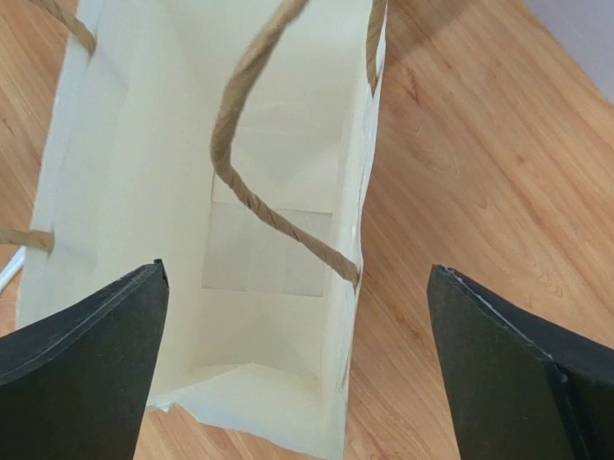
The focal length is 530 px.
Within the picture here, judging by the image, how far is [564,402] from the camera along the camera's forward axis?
2.90 inches

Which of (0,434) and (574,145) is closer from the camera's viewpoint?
(0,434)

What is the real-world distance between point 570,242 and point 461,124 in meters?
0.135

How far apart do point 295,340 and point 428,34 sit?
0.297 metres

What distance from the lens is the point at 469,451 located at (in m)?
0.116

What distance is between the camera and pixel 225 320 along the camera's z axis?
0.437m

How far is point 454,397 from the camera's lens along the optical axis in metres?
0.127

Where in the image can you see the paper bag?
(162, 171)

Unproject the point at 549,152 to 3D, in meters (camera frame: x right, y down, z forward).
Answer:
(0.210, -0.067, 0.459)

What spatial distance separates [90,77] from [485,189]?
35.1 cm

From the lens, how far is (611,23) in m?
0.414

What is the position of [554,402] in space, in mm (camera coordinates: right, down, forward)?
(35, 25, 76)

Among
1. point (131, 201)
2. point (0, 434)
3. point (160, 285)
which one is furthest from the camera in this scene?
point (131, 201)

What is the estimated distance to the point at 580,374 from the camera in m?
0.073

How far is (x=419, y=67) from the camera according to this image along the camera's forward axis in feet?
1.552

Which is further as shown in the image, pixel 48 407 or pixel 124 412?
pixel 124 412

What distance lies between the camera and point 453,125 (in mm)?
464

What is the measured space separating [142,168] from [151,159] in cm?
1.3
